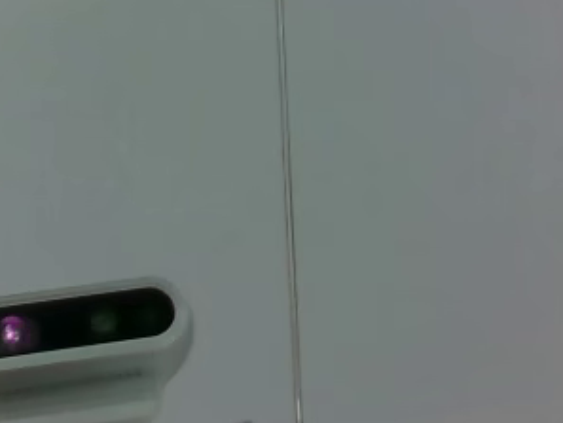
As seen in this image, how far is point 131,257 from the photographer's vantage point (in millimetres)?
791

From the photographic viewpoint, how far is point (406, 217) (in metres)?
0.802

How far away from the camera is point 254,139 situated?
2.594 feet

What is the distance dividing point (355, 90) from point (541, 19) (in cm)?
13.1

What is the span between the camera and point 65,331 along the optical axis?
1.223 ft

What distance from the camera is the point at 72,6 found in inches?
30.58

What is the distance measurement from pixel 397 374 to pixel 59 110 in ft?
0.974

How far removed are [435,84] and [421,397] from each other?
0.216 meters

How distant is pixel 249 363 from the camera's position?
0.803 m

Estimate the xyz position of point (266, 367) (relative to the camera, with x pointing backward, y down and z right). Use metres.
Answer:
(-0.804, 0.108, -0.011)

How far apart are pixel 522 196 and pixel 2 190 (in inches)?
14.04

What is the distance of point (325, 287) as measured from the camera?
31.60 inches

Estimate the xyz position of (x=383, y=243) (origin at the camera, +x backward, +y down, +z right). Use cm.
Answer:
(-80.2, 2.2, 7.0)

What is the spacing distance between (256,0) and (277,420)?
11.45 inches

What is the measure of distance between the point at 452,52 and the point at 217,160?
17.5 cm

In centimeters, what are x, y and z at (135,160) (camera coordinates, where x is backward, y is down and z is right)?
(-78.7, -3.5, -10.1)

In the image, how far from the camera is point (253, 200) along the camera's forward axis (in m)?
0.794

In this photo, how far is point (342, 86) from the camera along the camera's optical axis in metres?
0.792
